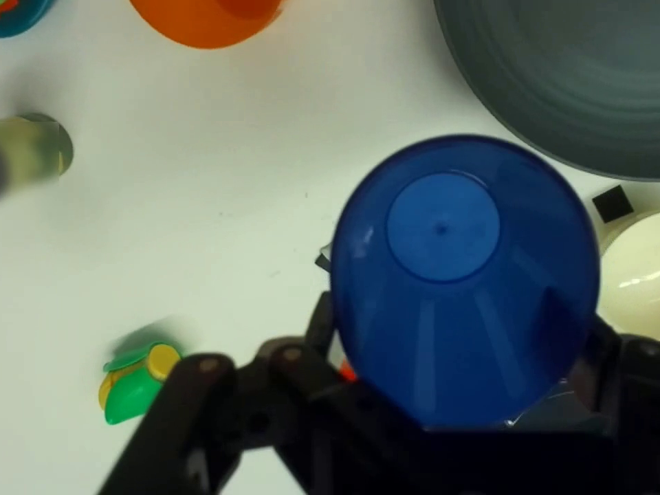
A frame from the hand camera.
Pixel <445, 100>: less than 0.16 metres from camera? (Y/N)
N
Nearer to camera: pixel <298, 376>, or pixel <230, 51>?
Looks like pixel <298, 376>.
Distance from camera to pixel <71, 43>: does it exceed 0.52 metres? (Y/N)
N
From the camera, how far is pixel <556, 391>? [m]
The camera is 0.340 metres from pixel <556, 391>.
Going by depth from the camera, is pixel <108, 111> the nearer one relative to pixel <510, 84>? (Y/N)
N
how far away is pixel <230, 51> from pixel <556, 391>
[m]
Around 0.307 metres, point to point.
